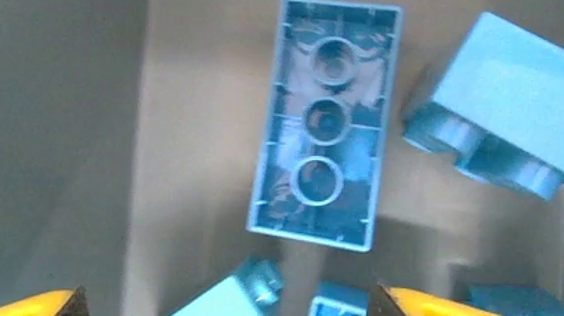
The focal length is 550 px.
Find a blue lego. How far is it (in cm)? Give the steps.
Location: (317, 180)
Edges: (308, 240), (341, 2)
Span in pixels = √((341 − 308)² + (240 − 2)²) = 240 px
Real span ≈ 6.4 cm
Depth = focal length × real span ÷ span in pixels = 550 × 6.4 ÷ 240 = 14.7 cm
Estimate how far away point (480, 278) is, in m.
0.153
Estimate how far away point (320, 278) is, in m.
0.162
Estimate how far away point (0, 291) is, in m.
0.110
